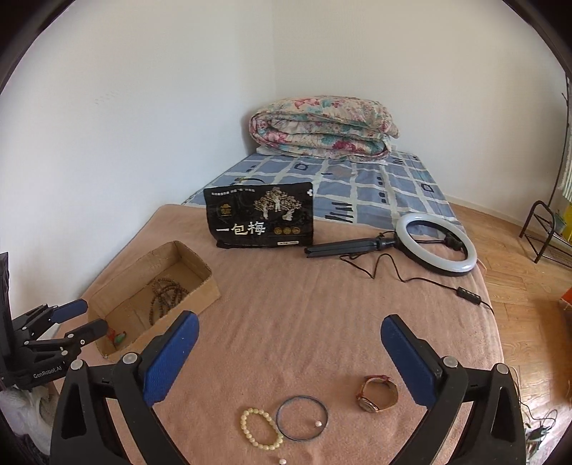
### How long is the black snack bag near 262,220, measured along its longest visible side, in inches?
9.3 inches

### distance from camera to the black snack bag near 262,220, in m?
0.476 metres

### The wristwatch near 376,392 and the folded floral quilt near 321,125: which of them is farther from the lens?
the folded floral quilt

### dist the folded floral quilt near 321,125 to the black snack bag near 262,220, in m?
0.752 metres

